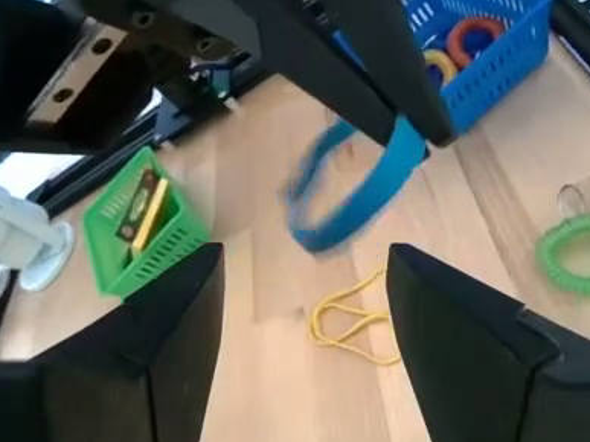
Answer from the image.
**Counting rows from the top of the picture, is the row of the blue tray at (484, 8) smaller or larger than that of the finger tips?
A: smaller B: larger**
A

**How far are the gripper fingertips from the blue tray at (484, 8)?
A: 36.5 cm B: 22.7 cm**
A

